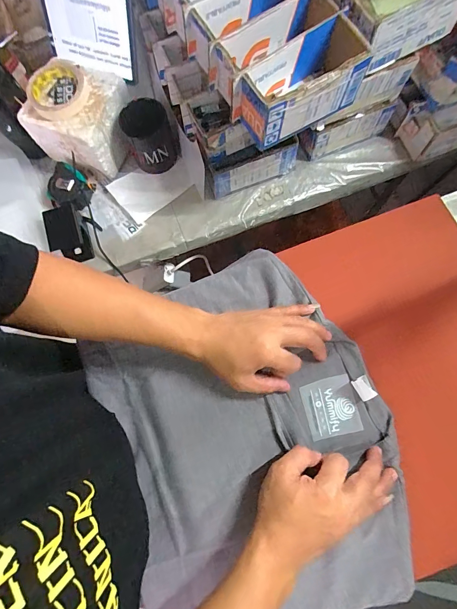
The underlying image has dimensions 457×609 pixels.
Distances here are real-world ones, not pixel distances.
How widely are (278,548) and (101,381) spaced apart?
0.276 meters

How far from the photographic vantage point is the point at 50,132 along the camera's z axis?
1.846 feet

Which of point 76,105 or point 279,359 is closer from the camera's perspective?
point 279,359

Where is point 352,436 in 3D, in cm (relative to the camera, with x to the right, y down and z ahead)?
(14.4, 15.3, 39.1)

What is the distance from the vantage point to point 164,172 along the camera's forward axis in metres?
0.638

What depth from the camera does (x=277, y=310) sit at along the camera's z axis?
0.408m

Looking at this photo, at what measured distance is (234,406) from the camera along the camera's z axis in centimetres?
40.5

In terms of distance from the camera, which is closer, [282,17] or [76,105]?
[282,17]

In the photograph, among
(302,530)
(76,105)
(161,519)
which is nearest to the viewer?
(302,530)

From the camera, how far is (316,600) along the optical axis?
1.152ft

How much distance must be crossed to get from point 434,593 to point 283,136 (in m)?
0.620

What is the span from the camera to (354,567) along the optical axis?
14.15 inches

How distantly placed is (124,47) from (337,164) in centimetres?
41.2

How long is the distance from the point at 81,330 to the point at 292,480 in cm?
26.6

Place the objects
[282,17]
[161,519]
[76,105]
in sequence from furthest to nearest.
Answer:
[76,105] > [282,17] > [161,519]

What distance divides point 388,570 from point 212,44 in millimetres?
624

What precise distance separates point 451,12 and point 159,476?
71.6 cm

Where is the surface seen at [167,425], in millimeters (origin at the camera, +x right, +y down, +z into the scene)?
(-75, 149, 414)

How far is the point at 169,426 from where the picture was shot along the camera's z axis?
1.356 feet

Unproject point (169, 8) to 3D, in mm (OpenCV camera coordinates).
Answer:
(-81, -408, 463)

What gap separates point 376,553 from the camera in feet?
1.183

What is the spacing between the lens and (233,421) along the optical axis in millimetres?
401

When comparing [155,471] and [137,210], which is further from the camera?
[137,210]
